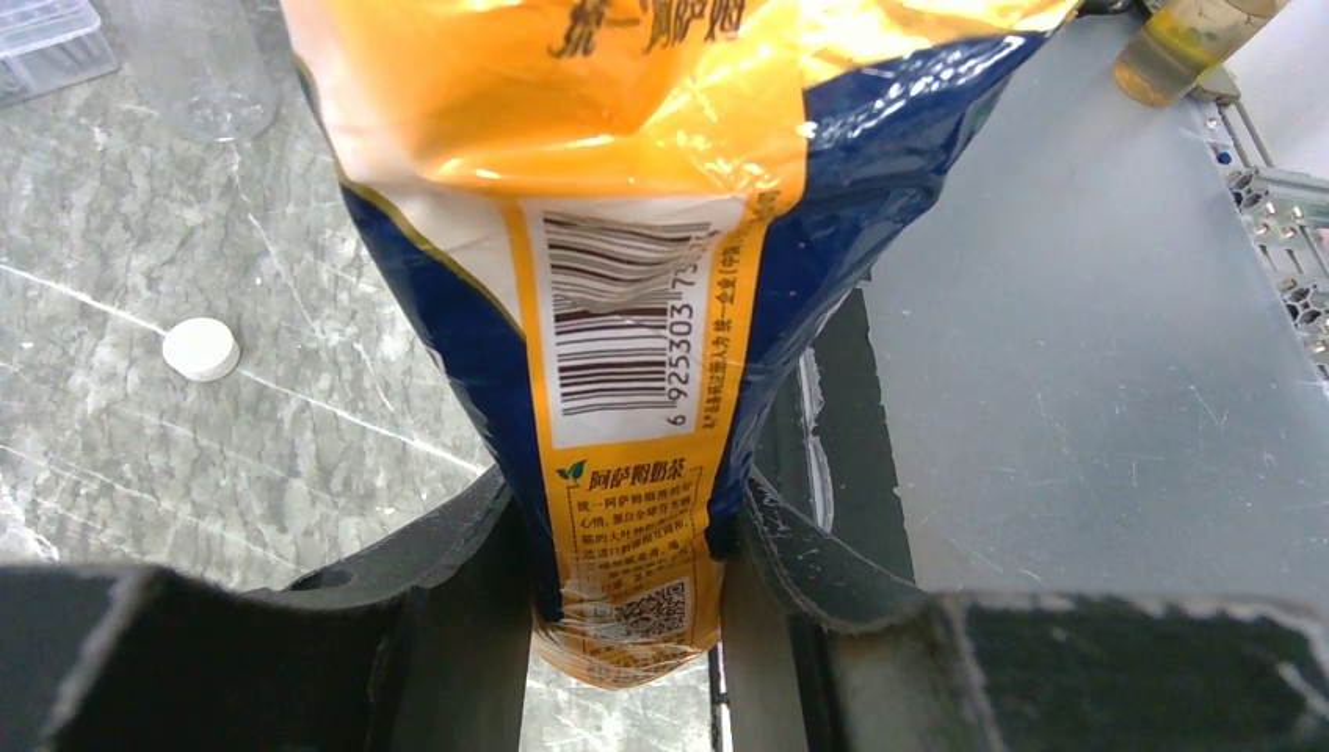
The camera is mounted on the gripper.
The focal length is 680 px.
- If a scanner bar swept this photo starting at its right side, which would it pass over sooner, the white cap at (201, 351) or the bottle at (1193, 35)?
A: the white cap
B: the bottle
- B
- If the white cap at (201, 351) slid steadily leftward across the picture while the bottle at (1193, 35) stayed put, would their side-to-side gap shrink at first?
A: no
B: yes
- A
